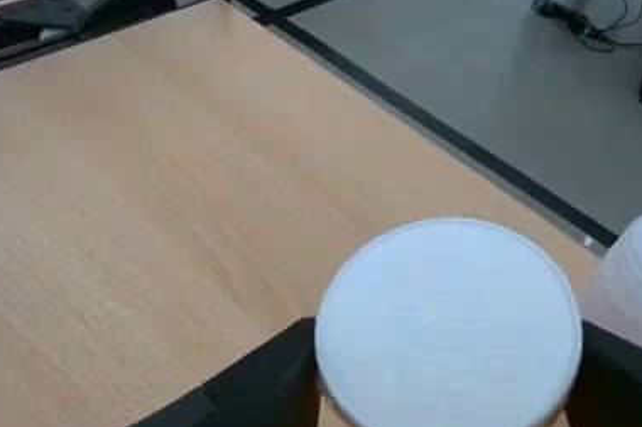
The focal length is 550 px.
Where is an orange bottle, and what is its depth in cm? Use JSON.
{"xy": [453, 380], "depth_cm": 8.7}
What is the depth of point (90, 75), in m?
0.24
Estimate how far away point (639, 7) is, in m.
2.54
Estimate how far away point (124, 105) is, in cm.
23.2
